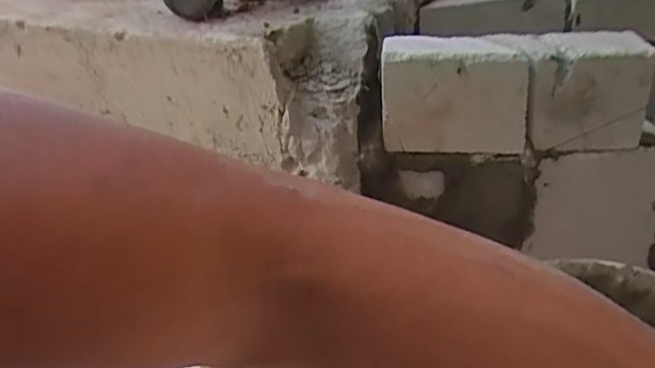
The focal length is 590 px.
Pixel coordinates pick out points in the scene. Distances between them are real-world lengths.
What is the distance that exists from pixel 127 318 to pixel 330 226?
0.068 meters

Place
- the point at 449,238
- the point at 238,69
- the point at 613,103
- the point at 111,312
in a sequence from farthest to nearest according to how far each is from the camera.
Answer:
the point at 238,69, the point at 613,103, the point at 449,238, the point at 111,312

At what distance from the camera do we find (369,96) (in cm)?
65.2

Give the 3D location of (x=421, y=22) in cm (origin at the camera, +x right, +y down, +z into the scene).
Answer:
(12.3, -21.1, 77.3)

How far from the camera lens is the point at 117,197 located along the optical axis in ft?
0.520

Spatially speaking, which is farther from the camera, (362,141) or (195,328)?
(362,141)

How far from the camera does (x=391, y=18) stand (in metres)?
0.755

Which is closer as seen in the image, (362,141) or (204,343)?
(204,343)

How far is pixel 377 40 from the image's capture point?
0.686 metres

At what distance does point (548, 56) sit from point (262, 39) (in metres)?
0.296

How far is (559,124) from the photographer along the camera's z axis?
24.22 inches

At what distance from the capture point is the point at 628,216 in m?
0.665

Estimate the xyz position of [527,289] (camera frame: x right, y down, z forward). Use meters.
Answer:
(0.064, 0.034, 0.189)

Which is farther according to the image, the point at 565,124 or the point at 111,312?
the point at 565,124

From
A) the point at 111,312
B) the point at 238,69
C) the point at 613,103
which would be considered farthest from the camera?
the point at 238,69

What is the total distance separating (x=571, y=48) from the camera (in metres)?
0.594

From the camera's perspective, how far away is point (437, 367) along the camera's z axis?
183 millimetres

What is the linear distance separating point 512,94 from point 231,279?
0.491m

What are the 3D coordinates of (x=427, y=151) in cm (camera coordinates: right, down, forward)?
(11.1, -3.6, 65.5)

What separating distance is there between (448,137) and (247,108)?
9.09 inches

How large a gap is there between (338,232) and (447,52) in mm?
460

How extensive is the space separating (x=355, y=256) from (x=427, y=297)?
0.026 m

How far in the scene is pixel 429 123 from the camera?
0.639 meters
